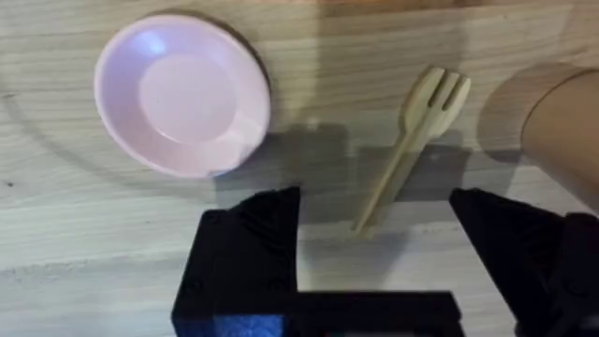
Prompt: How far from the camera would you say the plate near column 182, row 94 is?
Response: The depth of the plate near column 182, row 94 is 16.3 centimeters.

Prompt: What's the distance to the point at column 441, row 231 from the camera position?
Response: The picture puts the point at column 441, row 231 at a depth of 23.3 centimeters.

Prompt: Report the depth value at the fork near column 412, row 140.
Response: From the viewpoint of this photo, the fork near column 412, row 140 is 19.1 centimeters away.

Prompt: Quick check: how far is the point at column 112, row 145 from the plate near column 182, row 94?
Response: The distance from the point at column 112, row 145 to the plate near column 182, row 94 is 5.1 centimeters.

